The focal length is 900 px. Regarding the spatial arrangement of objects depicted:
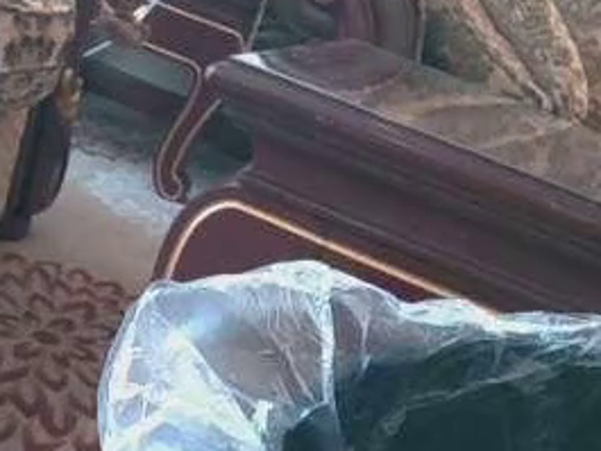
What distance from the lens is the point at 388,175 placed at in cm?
65.7

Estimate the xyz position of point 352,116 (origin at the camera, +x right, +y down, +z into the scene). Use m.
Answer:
(0.034, -0.072, 0.643)

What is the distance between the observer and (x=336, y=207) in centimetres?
68.5

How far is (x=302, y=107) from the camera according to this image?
644mm

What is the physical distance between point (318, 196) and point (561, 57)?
1362 millimetres

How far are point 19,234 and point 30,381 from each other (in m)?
0.455

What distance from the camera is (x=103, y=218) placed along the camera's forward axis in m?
1.771

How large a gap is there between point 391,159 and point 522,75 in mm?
1316

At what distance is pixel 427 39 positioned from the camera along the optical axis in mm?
1901

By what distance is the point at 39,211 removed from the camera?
1661 millimetres

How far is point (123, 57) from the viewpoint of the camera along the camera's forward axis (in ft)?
8.958

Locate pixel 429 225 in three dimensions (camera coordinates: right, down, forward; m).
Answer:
(0.092, 0.002, 0.674)

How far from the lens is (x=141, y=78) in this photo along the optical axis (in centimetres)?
278.9

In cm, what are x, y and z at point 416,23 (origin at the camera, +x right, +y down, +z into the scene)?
(21.5, -38.0, 184.3)

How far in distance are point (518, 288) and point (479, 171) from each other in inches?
3.93

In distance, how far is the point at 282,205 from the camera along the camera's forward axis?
27.29 inches
